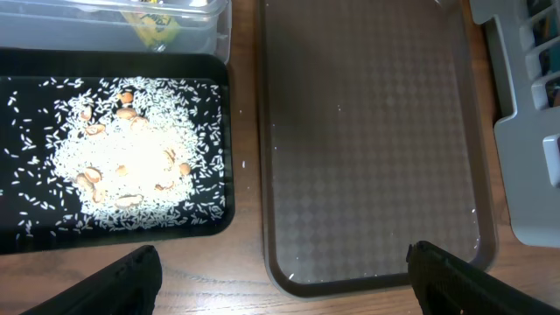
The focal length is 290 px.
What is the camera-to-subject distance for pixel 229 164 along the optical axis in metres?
0.32

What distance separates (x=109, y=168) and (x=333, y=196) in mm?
247

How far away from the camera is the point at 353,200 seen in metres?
0.34

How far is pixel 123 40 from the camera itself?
0.898 ft

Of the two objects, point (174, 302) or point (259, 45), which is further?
point (259, 45)

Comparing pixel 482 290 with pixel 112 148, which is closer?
pixel 482 290

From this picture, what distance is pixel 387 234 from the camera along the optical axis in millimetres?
344

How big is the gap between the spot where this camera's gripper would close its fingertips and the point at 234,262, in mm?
231

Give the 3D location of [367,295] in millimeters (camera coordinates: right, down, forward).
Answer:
(100, 160, 329)

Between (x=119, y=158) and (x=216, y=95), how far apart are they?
4.88 inches

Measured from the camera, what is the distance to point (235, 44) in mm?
344

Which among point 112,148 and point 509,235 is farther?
point 509,235

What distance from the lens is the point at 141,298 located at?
0.09m

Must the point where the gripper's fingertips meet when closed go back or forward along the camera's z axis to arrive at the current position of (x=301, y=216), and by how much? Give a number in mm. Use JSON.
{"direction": "forward", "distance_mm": 231}

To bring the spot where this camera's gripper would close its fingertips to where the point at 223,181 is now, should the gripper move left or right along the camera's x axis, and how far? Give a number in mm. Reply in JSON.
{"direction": "left", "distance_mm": 64}

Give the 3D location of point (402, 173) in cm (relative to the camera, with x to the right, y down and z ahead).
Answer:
(15.3, 2.0, 36.0)

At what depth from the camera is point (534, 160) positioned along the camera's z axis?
1.160 ft

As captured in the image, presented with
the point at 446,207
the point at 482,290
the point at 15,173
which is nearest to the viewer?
the point at 482,290

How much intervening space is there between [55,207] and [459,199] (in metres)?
0.47

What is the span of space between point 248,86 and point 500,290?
313mm

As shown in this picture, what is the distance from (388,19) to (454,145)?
7.67 inches

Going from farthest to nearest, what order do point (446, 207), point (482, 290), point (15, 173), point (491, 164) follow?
point (491, 164)
point (446, 207)
point (15, 173)
point (482, 290)

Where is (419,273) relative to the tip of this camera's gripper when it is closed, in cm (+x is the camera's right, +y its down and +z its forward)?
(4.2, 0.1, -1.1)

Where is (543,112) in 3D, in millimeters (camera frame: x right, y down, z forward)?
(318, -55, 342)

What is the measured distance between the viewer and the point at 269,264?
0.31 meters

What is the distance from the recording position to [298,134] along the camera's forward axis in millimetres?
341

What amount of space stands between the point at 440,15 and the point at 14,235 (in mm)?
581
